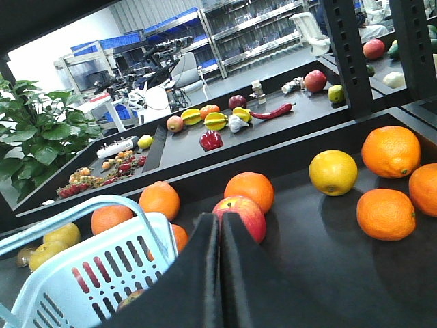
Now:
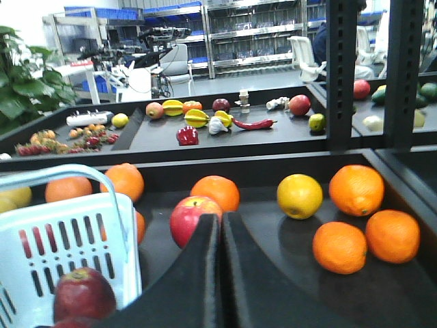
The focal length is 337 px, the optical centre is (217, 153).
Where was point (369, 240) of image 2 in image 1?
[415, 200]
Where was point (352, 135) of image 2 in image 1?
[374, 97]
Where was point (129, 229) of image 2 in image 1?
[168, 244]
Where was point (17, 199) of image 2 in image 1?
[66, 238]
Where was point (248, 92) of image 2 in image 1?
[261, 82]
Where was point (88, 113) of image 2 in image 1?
[114, 142]
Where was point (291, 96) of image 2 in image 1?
[305, 74]
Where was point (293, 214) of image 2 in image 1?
[331, 191]
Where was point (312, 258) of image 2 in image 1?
[360, 231]
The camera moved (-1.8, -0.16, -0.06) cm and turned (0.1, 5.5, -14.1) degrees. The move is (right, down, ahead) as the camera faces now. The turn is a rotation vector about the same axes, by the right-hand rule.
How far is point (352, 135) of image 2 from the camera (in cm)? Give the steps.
In image 1: (374, 97)
Lens distortion: small
Without the rotation = (374, 97) rotated by (-0.1, -5.5, 14.1) degrees = (345, 134)
Disparity in x = 345 - 352 = -7 px, too small to triangulate
Depth by eye ≈ 87.2 cm
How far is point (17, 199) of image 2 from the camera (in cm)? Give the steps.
In image 1: (66, 238)
Lens distortion: small
Without the rotation = (66, 238) rotated by (-0.1, -5.5, 14.1) degrees = (8, 198)
Disparity in x = 8 - 17 = -9 px, too small to triangulate
Depth by eye ≈ 77.2 cm
